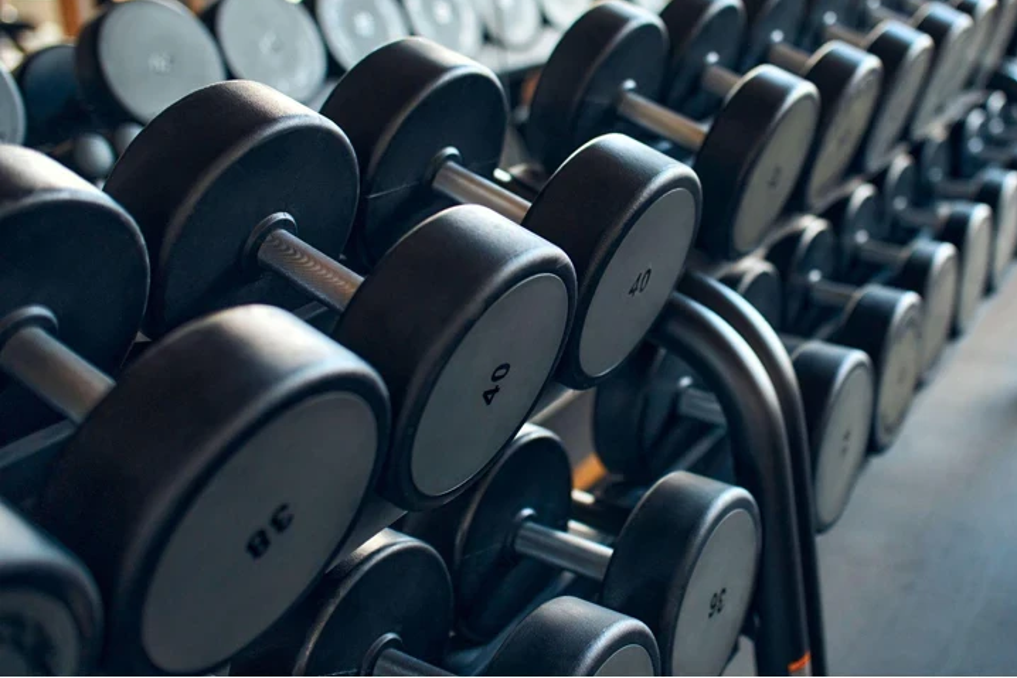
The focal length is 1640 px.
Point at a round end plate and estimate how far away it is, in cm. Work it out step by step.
Pixel: (233, 196)
Edge pixels: (148, 312), (320, 116)
Size in the image = √((320 - 148)² + (312 - 116)²) = 261 px
Physical size ≈ 17.0 cm
Distance from the camera = focal length × physical size / size in the image = 1640 × 17.0 / 261 = 106.8 cm
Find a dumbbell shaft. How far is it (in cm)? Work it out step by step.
Pixel: (308, 269)
Edge pixels: (261, 241), (353, 296)
Size in the image = √((353 - 261)² + (296 - 241)²) = 107 px
Physical size ≈ 7.1 cm
Distance from the camera = focal length × physical size / size in the image = 1640 × 7.1 / 107 = 108.8 cm
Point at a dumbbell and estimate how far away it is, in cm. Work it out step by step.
Pixel: (404, 316)
Edge pixels: (140, 133), (536, 397)
Size in the image = √((536 - 140)² + (397 - 133)²) = 476 px
Physical size ≈ 30.6 cm
Distance from the camera = focal length × physical size / size in the image = 1640 × 30.6 / 476 = 105.4 cm
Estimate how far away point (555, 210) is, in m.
1.161
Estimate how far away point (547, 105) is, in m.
1.443
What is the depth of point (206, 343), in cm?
89.8
